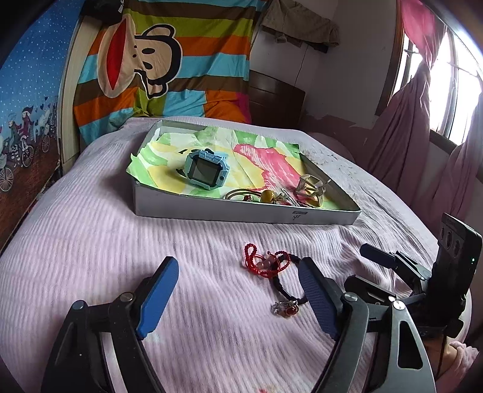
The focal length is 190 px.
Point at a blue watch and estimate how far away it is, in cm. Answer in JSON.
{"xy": [207, 169], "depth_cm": 21.8}
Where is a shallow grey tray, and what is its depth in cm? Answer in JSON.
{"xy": [151, 202], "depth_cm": 15.4}
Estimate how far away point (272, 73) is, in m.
1.370
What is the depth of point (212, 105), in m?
1.131
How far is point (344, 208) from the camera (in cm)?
31.9
